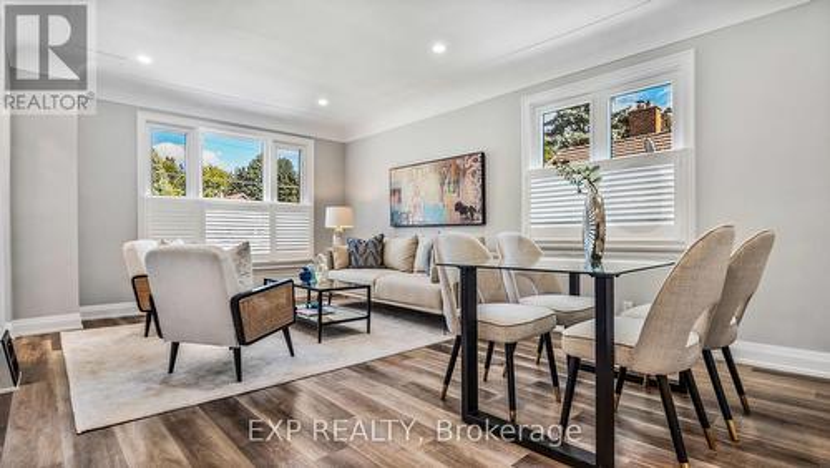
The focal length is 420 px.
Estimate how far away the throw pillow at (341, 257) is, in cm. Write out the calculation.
Endpoints: (340, 245), (340, 269)
Actual span ≈ 33.1 cm
Span in the image = 269 − 245 = 24 px
Depth = focal length × actual span / span in the image = 420 × 33.1 / 24 = 579.2 cm
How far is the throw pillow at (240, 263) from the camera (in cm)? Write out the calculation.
Endpoints: (237, 243), (250, 288)
Actual span ≈ 32.4 cm
Span in the image = √((250 − 237)² + (288 − 243)²) = 47 px
Depth = focal length × actual span / span in the image = 420 × 32.4 / 47 = 289.5 cm
